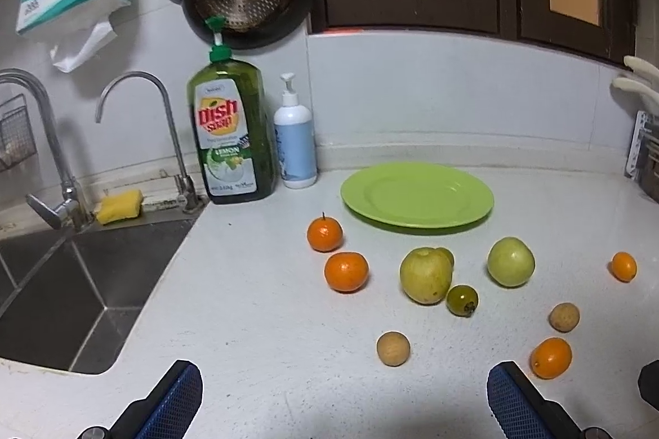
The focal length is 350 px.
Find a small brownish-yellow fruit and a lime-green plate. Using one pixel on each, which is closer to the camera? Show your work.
Small brownish-yellow fruit: at (393, 349), depth ≈ 25.5 cm
Lime-green plate: at (397, 193), depth ≈ 50.8 cm
Comparison: 25.5 < 50.8
Closer to the camera: small brownish-yellow fruit
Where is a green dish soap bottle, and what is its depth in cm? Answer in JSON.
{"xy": [225, 94], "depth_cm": 42.2}
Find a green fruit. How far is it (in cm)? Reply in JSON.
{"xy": [510, 262], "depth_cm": 30.8}
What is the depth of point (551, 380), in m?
0.234
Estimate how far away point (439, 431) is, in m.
0.214
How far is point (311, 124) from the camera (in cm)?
50.5
